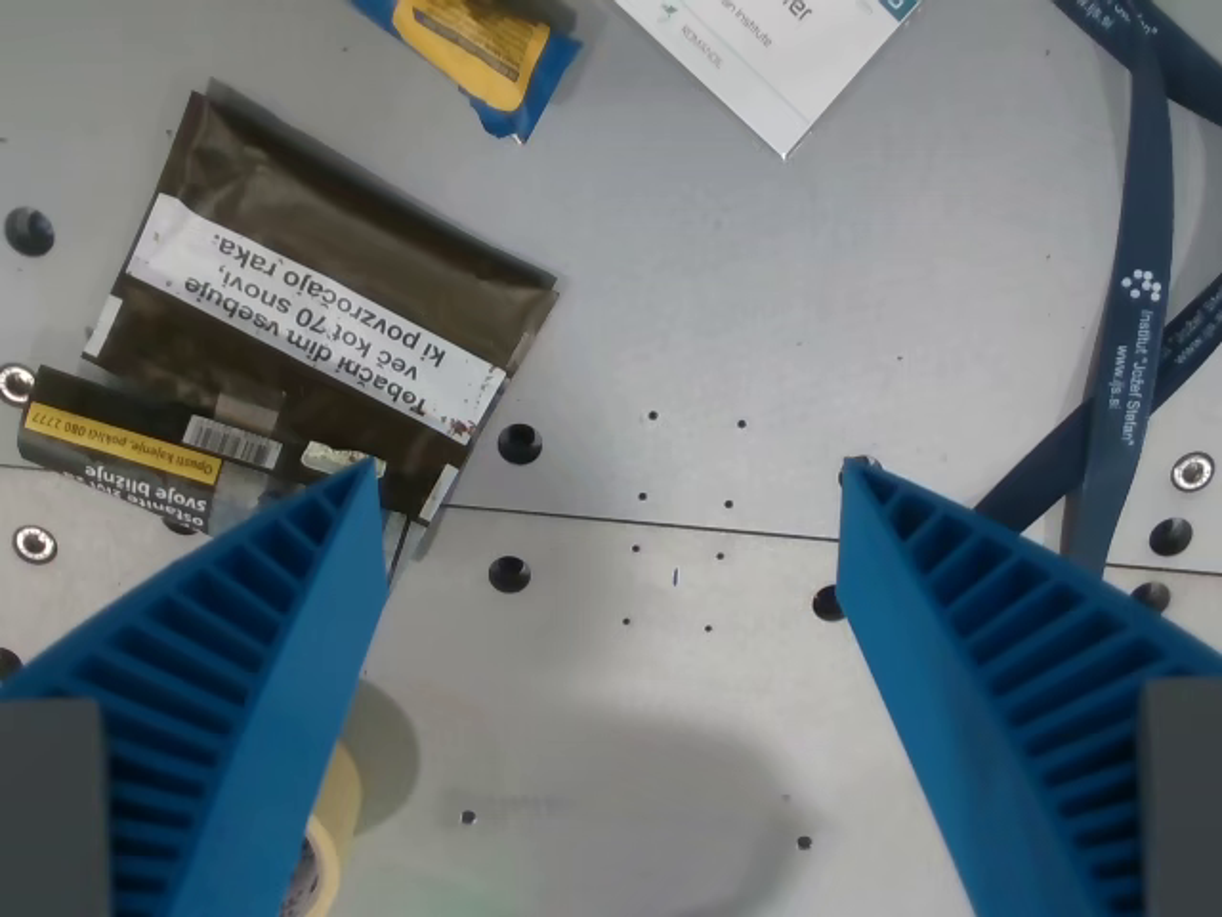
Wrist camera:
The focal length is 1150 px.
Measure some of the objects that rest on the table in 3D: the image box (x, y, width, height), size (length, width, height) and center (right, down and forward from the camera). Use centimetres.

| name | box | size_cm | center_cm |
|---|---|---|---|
| brown tobacco pouch | [84, 94, 472, 426] | [14.4, 11.1, 1.7] | [-11.0, -5.1, 43.9] |

